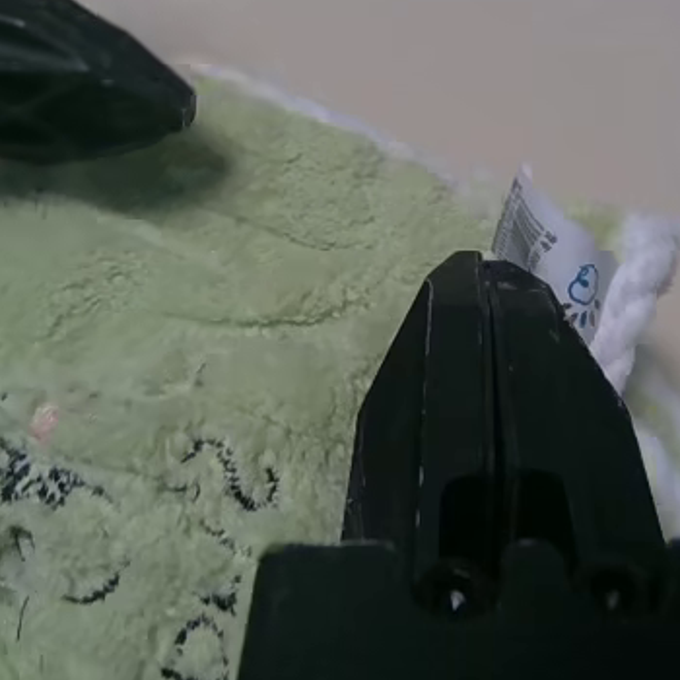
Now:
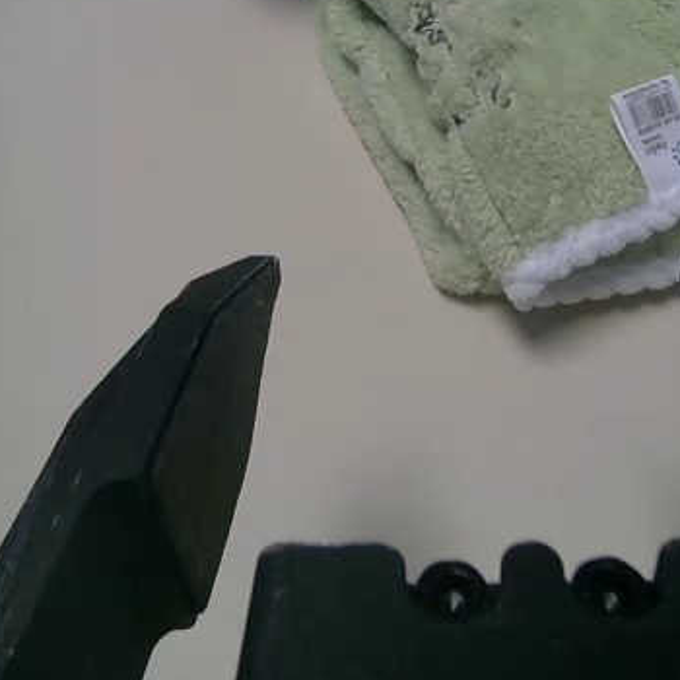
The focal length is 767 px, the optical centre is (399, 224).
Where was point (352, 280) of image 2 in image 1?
out of view
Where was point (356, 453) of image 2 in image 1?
out of view
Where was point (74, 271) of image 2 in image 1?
out of view
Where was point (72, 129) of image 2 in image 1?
out of view
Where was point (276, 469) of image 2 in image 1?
out of view
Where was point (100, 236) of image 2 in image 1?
out of view
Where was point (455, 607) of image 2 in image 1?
on the gripper
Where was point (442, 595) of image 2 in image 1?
on the gripper
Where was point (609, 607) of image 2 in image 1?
on the gripper
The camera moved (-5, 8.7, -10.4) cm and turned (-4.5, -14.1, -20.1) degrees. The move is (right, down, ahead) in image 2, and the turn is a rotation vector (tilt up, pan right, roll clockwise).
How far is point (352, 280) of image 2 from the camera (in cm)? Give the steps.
Same point in image 1: out of view, so can't triangulate
Estimated depth ≈ 22.1 cm
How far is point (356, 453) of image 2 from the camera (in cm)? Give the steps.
Same point in image 1: out of view, so can't triangulate
Estimated depth ≈ 19.1 cm
